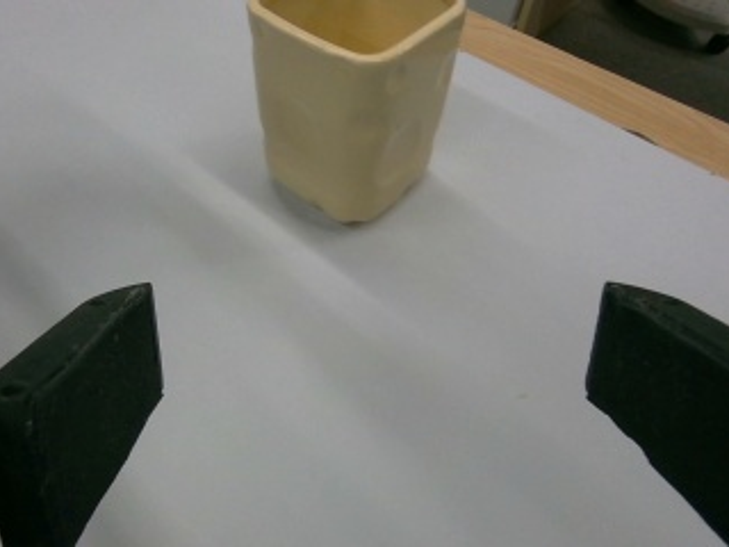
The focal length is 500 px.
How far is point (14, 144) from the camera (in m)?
0.33
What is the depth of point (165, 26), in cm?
41.7
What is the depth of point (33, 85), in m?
0.37
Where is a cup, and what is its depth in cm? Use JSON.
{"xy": [356, 103], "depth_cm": 21.7}
